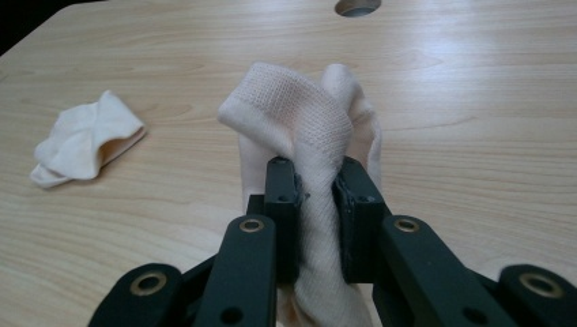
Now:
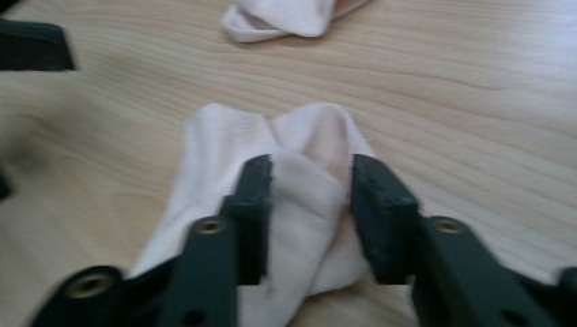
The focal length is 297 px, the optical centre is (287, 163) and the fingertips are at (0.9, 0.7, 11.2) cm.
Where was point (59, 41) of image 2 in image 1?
out of view
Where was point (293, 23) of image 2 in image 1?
[75, 172]
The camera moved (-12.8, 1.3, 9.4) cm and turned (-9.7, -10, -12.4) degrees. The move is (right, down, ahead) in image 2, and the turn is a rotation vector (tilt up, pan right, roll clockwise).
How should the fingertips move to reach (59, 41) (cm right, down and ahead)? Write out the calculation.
In image 1: out of view, so can't triangulate
Depth ≈ 15.6 cm
Right of the camera ≈ -12.2 cm
Down from the camera ≈ -6.5 cm
From the fingertips = (right, down, depth) - fingertips = (-12.2, -6.5, 15.6) - (0.9, 0.7, 11.2) = (-13.1, -7.2, 4.4) cm
If I closed now, would that point be between the fingertips? no
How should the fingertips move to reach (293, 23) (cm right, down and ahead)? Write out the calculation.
In image 1: (75, 172)
Lens distortion: small
Corrected for the turn = (75, 172) rotated by (9.7, 10, 12.4) degrees = (149, 86)
Parallax in x = 149 - 293 = -144 px
Pixels from centre = 149 - 287 = -138 px
Depth = (focal length × move right - pixels from centre × move ahead) / parallax = (297 × (-12.8) - (-138) × 9.4) / (-144) = (-3801.6 - (-1297.2)) / (-144) = -2504.4 / (-144) = 17.4 cm
Right of the camera = (x - centre x) × depth / focal length = (293 - 287) × 17.4 / 297 = 0.4 cm
Down from the camera = (y - centre y) × depth / focal length = (23 - 163) × 17.4 / 297 = -8.2 cm
From the fingertips = (right, down, depth) - fingertips = (0.4, -8.2, 17.4) - (0.9, 0.7, 11.2) = (-0.5, -8.9, 6.2) cm
If I closed now, would that point be between the fingertips? no
